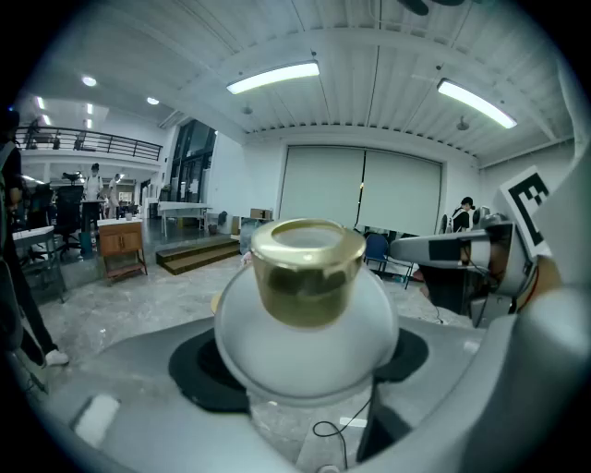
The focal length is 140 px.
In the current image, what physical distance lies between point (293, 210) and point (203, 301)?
2.358m

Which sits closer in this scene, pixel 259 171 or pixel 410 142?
pixel 410 142

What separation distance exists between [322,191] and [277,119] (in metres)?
1.735

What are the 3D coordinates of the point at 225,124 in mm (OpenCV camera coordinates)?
(-1488, -2362, 2201)

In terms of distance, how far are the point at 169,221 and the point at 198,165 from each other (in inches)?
84.29

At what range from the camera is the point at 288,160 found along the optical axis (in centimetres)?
285.6

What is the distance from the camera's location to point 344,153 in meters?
2.490

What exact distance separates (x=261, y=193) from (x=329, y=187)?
4.805 feet

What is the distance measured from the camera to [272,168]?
9.212 ft

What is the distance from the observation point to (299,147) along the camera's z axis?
8.985 feet

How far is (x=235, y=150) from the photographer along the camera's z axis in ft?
9.930

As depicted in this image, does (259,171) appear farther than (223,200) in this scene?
No

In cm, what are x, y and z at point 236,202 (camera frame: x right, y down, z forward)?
(-150.6, -88.6, 321.5)

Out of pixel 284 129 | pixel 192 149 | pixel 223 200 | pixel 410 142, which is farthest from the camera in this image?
pixel 192 149

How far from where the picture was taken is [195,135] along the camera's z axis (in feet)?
12.719

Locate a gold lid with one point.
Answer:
[307, 267]

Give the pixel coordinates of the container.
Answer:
[304, 333]

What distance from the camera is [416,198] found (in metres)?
2.185

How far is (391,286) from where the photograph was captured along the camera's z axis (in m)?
2.005
